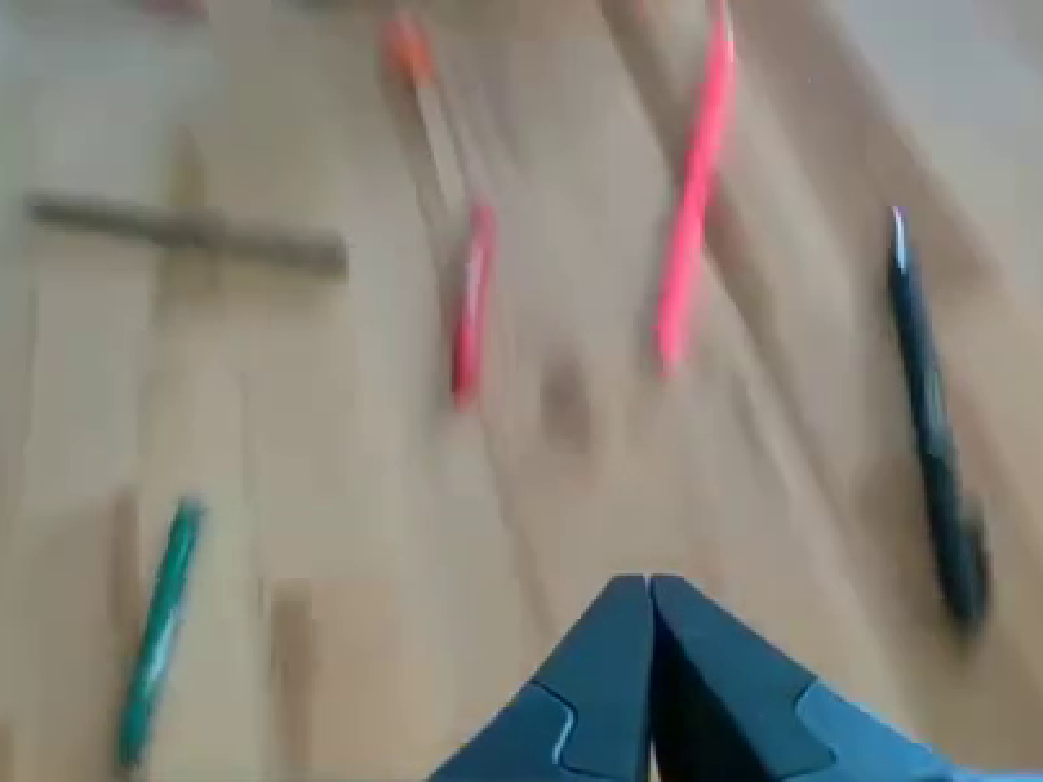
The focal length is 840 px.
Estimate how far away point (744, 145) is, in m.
0.32
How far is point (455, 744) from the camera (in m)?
0.24
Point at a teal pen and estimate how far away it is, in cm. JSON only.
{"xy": [161, 631], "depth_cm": 26.4}
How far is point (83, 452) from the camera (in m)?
0.30
